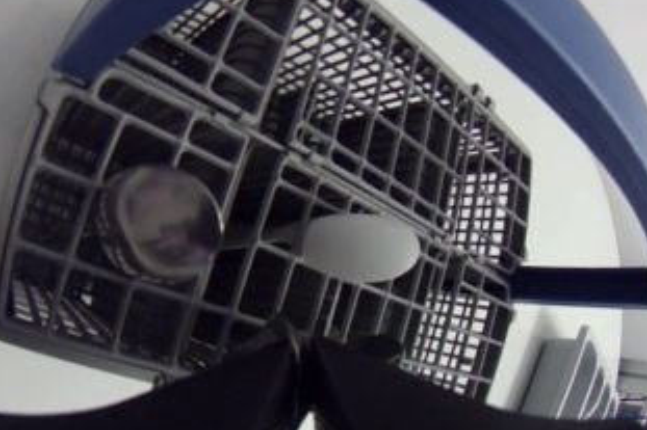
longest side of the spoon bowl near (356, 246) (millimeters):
35
